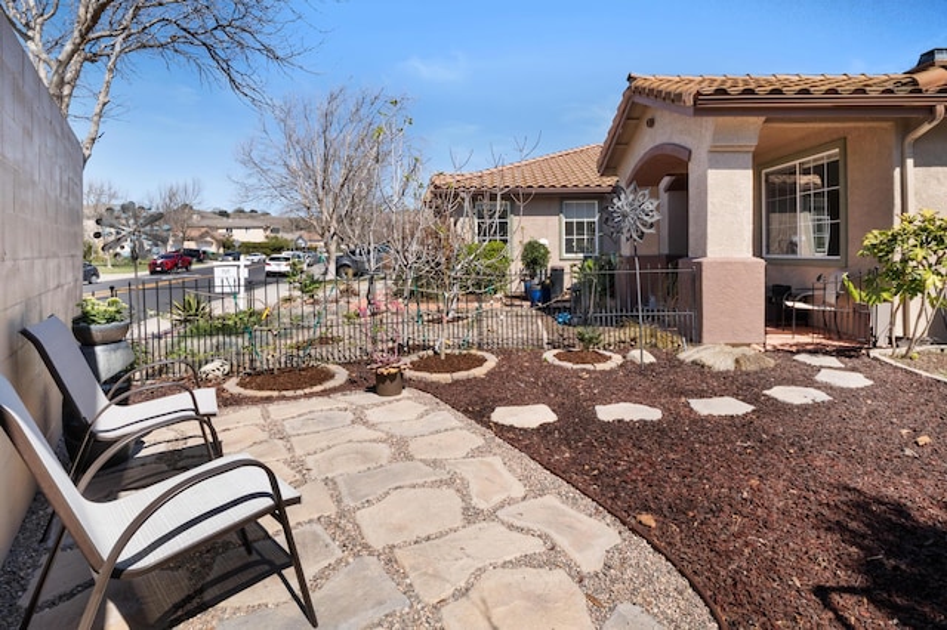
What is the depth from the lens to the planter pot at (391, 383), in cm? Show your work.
Edge pixels: (389, 367), (389, 396)
Actual size across the view ≈ 30.5 cm
Apparent size = 396 - 367 = 29 px
Focal length ≈ 530 px
Distance from the camera = focal length * actual size / apparent size = 530 * 30.5 / 29 = 557.4 cm
